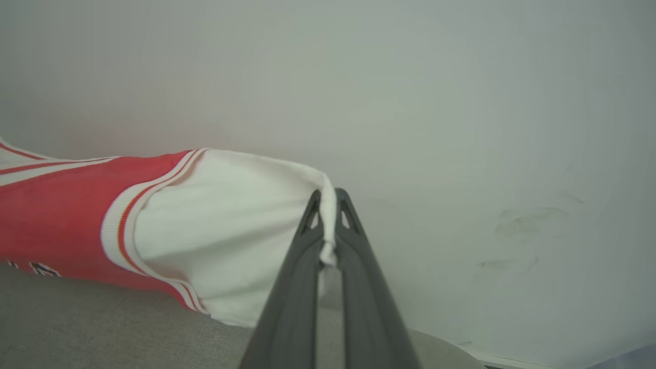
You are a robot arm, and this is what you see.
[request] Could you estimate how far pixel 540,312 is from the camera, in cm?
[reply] 47 centimetres.
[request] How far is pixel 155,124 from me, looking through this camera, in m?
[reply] 0.29 metres.
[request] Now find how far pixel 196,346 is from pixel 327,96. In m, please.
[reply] 0.26 metres.
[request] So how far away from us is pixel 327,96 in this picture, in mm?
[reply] 259 millimetres.
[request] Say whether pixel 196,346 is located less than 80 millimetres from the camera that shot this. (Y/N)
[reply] N.
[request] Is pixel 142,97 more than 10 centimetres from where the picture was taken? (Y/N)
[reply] Y.
